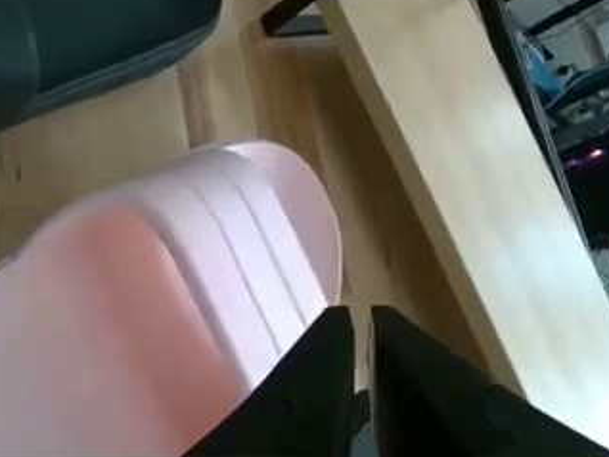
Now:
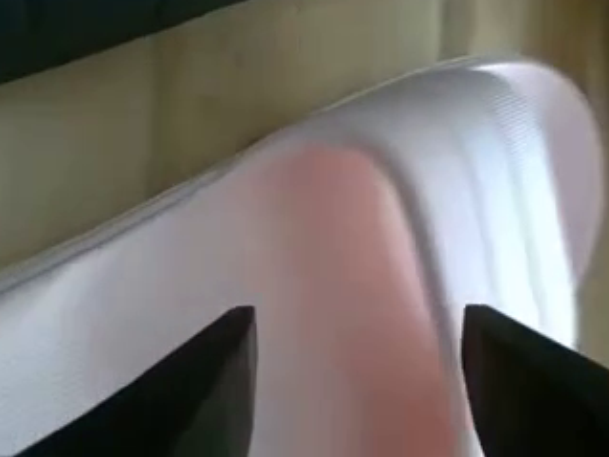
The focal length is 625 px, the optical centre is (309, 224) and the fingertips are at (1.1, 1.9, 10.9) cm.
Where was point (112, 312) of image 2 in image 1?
out of view
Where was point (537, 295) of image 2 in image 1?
[300, 315]
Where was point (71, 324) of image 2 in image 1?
out of view
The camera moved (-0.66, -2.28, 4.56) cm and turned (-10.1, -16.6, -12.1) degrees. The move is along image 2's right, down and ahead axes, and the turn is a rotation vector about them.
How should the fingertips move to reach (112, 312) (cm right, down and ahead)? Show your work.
Same point in image 1: out of view, so can't triangulate
Depth by eye: about 12.1 cm
Right of the camera = (x - centre x) * depth / focal length = (112 - 309) * 12.1 / 625 = -3.8 cm
Down from the camera = (y - centre y) * depth / focal length = (312 - 224) * 12.1 / 625 = 1.7 cm
From the fingertips = (right, down, depth) - fingertips = (-3.8, 1.7, 12.1) - (1.1, 1.9, 10.9) = (-4.9, -0.2, 1.2) cm
Would closing now pinch that exact spot? maybe
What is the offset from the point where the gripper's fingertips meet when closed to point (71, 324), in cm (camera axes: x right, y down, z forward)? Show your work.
Same point in image 1: out of view, so can't triangulate
Depth by eye: about 11.6 cm
Right of the camera = (x - centre x) * depth / focal length = (71 - 309) * 11.6 / 625 = -4.4 cm
Down from the camera = (y - centre y) * depth / focal length = (324 - 224) * 11.6 / 625 = 1.9 cm
From the fingertips = (right, down, depth) - fingertips = (-4.4, 1.9, 11.6) - (1.1, 1.9, 10.9) = (-5.5, 0.0, 0.7) cm
Would closing now pinch that exact spot? no
